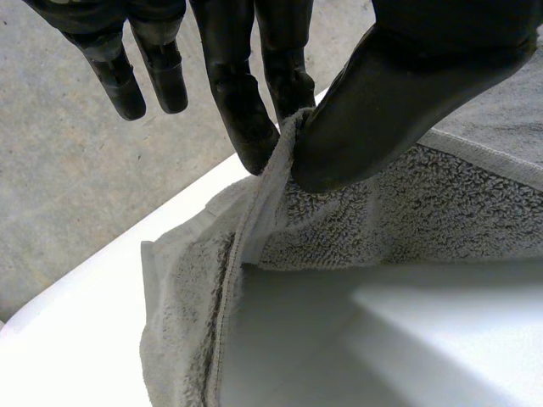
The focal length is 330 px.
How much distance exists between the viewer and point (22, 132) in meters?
0.548

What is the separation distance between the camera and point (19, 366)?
38.2 cm

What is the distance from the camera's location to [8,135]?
1.773 ft

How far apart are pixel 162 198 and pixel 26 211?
0.227 meters

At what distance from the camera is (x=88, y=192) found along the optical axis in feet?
1.989

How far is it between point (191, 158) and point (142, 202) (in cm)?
12.8

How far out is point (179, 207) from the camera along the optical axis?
0.590 m

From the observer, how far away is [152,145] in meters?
0.637

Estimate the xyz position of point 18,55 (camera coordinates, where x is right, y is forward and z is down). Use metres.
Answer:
(-0.405, 0.527, -0.241)

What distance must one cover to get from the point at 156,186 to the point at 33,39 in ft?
0.995

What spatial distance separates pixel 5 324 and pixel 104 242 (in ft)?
0.656

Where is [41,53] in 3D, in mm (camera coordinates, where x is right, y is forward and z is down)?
(-376, 539, -249)

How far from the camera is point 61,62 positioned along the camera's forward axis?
552 millimetres

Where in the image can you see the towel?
[356,220]

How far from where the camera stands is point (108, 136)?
1.976ft
